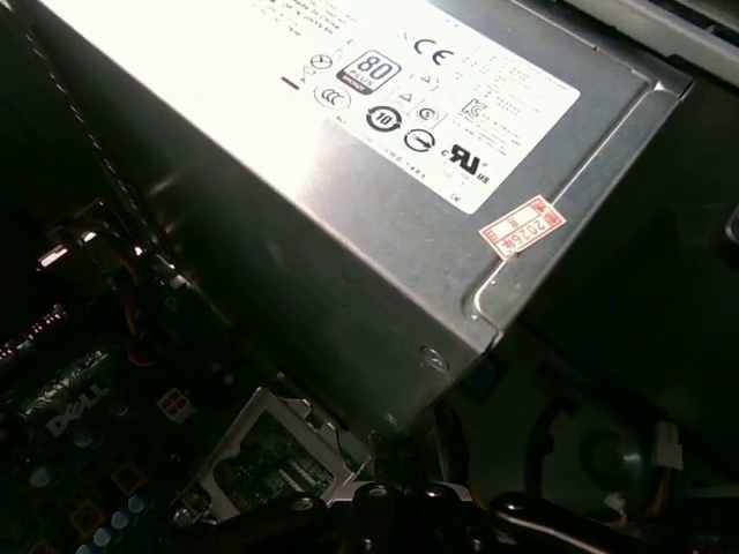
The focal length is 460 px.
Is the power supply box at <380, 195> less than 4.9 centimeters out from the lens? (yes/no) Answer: no
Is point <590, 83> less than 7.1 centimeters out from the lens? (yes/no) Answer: no
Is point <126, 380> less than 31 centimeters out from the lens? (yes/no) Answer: yes
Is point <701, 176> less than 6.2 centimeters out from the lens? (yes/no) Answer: no
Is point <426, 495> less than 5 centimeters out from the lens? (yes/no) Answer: no
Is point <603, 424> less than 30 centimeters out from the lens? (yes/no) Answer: yes
